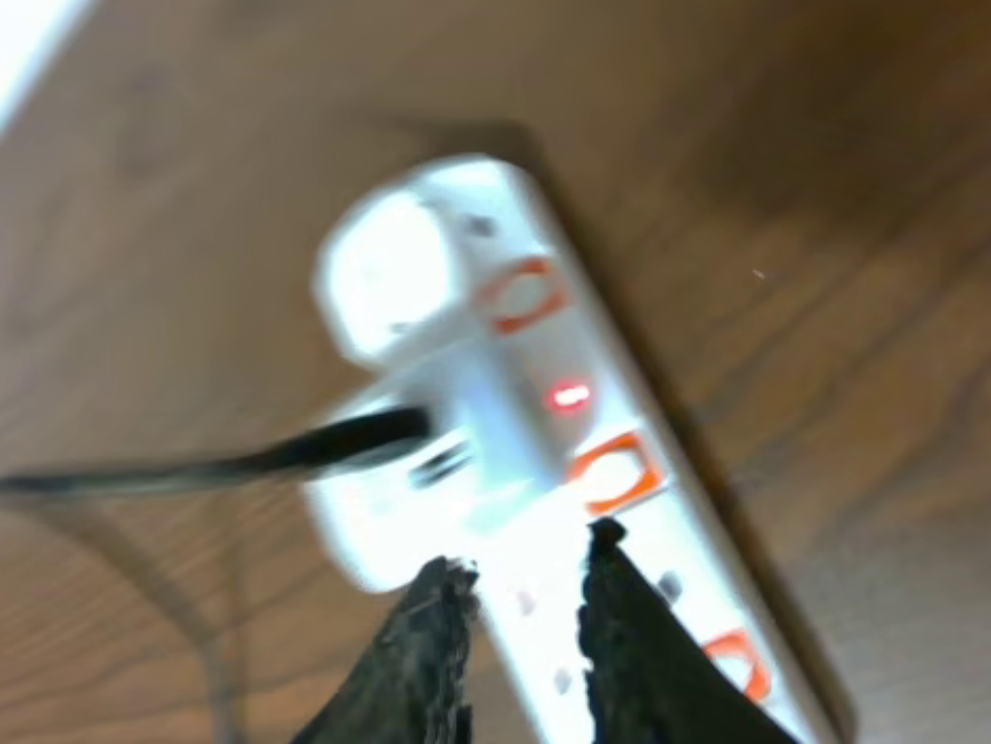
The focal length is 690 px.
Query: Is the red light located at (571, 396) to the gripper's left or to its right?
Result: right
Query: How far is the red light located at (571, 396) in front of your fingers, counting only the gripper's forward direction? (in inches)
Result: about 4 in
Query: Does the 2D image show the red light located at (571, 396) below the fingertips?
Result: no
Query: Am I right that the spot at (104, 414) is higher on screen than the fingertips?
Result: yes
